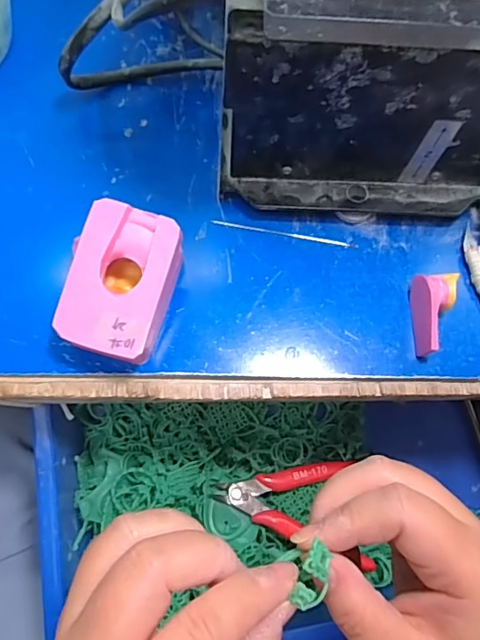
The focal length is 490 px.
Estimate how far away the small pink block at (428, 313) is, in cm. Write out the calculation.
Edges: (434, 275), (423, 358)
Physical size across the view ≈ 4.6 cm
Size in the image = √((434 - 423)² + (358 - 275)²) = 84 px
Distance from the camera = focal length × physical size / size in the image = 490 × 4.6 / 84 = 26.8 cm
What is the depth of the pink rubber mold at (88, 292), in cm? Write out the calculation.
Edges: (143, 210), (96, 352)
Physical size across the view ≈ 7.6 cm
Size in the image = √((143 - 96)² + (352 - 210)²) = 150 px
Distance from the camera = focal length × physical size / size in the image = 490 × 7.6 / 150 = 24.8 cm
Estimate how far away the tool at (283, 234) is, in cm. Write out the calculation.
Edges: (210, 221), (357, 246)
Physical size across the view ≈ 8.8 cm
Size in the image = √((357 - 210)² + (246 - 221)²) = 149 px
Distance from the camera = focal length × physical size / size in the image = 490 × 8.8 / 149 = 28.9 cm
